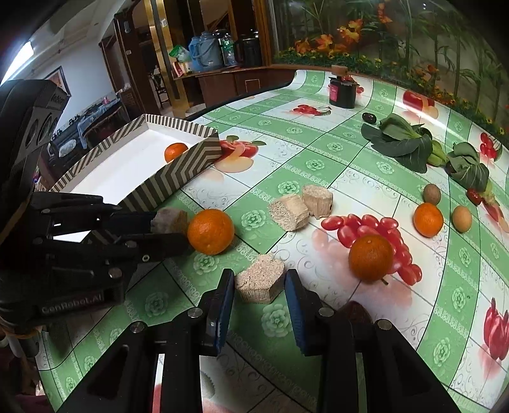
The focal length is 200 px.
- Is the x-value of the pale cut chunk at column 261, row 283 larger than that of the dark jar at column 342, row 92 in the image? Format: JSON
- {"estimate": "no"}
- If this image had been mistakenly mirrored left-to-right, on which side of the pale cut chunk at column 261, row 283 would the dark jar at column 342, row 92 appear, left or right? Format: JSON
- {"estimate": "left"}
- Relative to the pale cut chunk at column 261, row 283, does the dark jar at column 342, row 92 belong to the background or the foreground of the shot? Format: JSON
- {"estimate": "the background"}
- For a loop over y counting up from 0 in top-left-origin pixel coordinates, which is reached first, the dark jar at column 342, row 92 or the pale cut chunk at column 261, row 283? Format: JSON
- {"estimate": "the dark jar"}
